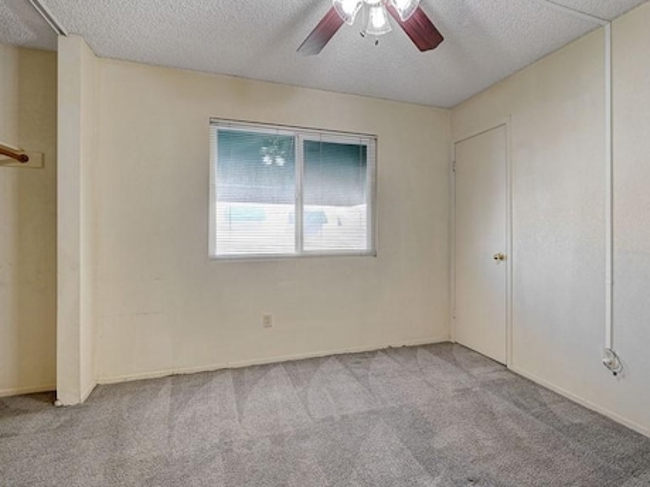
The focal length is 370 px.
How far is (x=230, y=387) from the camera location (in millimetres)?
2846

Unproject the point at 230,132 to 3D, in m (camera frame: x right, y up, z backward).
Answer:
(-0.79, 0.95, -3.20)

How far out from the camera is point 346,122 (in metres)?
3.41

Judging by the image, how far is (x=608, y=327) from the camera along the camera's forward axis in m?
2.13

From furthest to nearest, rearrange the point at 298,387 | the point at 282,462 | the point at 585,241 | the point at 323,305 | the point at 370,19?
the point at 323,305 > the point at 298,387 > the point at 585,241 > the point at 282,462 > the point at 370,19

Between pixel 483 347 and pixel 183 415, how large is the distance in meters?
2.50

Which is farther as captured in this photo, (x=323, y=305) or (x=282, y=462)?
(x=323, y=305)

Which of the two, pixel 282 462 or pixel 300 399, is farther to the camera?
pixel 300 399

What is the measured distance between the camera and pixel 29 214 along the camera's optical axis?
2860 mm

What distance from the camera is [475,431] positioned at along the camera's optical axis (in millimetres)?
2088

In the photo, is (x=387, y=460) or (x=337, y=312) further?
(x=337, y=312)

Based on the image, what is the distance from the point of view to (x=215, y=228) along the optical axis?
126 inches

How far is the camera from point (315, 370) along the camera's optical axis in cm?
310

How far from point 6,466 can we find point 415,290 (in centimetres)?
305

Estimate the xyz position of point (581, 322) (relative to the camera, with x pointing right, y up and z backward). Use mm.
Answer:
(1740, -531, -2327)

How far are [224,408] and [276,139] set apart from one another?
218 centimetres

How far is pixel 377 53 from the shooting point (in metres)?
2.58

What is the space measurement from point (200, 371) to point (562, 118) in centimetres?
339

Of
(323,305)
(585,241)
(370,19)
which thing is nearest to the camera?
(370,19)

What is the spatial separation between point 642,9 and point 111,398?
4140 mm

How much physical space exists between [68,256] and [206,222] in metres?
0.91

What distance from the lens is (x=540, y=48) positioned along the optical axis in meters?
2.41

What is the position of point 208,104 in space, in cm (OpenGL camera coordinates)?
(-94, 115, -310)
